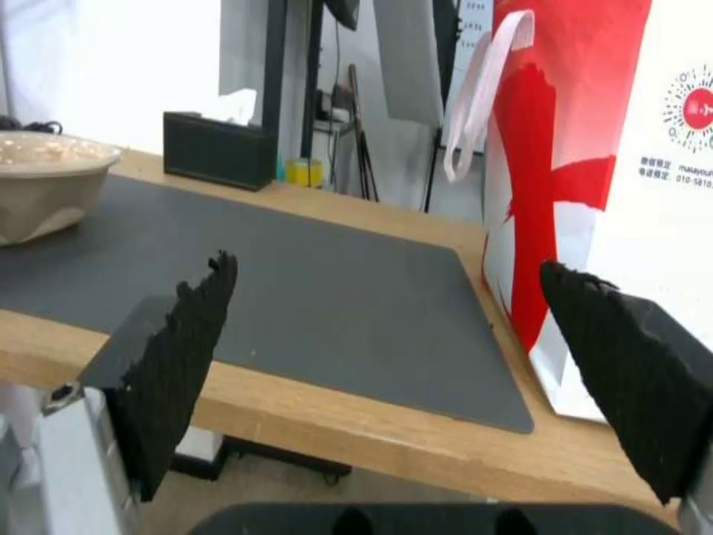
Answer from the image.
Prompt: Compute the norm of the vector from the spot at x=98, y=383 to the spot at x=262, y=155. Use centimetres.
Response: 77.5 cm

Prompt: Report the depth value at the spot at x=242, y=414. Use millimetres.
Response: 276 mm

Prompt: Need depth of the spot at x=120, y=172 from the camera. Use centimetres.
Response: 72.8 cm

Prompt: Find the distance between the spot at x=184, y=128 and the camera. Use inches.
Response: 30.0 in

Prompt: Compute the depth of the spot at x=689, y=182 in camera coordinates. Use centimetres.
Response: 25.0 cm

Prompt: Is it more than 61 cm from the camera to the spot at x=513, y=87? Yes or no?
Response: no

